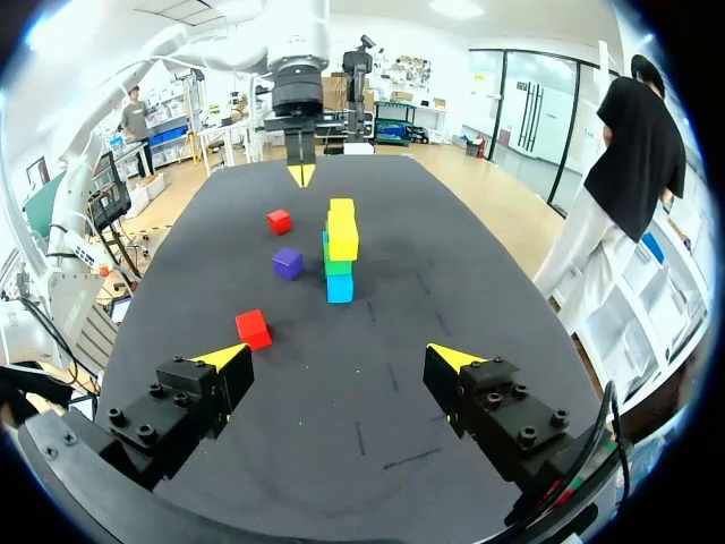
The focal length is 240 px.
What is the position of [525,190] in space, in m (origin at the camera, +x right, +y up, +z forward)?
(2.695, 1.112, 2.769)

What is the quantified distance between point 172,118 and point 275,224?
4464mm

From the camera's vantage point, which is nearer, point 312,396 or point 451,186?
point 312,396

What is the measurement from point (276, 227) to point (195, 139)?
4241 millimetres

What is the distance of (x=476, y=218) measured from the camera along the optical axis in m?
0.47

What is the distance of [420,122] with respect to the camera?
13.253ft

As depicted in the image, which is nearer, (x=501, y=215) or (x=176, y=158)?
(x=501, y=215)

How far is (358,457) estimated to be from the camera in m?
0.16

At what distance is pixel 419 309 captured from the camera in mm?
292

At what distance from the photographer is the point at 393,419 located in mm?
191

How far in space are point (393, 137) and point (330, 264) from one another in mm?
4209

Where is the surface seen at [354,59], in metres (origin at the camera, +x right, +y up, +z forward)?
(0.070, 2.069, 1.759)

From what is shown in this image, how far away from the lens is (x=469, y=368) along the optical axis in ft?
0.22

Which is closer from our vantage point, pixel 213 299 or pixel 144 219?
pixel 213 299

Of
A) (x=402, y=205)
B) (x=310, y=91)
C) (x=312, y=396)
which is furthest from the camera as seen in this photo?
(x=402, y=205)

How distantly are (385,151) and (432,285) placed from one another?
3633 millimetres

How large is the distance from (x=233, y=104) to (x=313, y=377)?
233.0 cm

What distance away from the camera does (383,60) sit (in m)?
3.11

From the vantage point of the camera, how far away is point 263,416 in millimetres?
188

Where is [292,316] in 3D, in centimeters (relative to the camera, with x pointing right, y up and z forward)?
(-6.6, -6.3, 28.0)

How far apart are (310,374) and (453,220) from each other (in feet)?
1.32

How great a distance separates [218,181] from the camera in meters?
0.60

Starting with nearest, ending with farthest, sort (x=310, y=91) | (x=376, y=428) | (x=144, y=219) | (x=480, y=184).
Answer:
1. (x=376, y=428)
2. (x=310, y=91)
3. (x=144, y=219)
4. (x=480, y=184)
